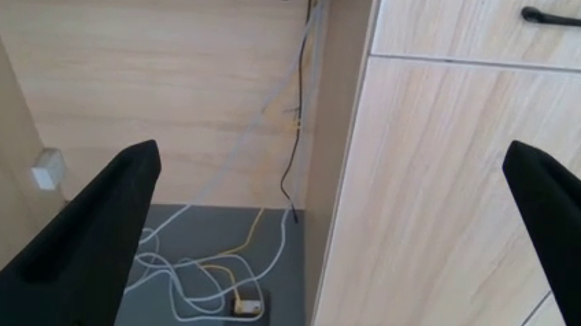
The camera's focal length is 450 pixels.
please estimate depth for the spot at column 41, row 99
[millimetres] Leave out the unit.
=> 1037
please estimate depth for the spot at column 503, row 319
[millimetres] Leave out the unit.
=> 794
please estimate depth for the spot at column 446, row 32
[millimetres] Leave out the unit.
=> 442
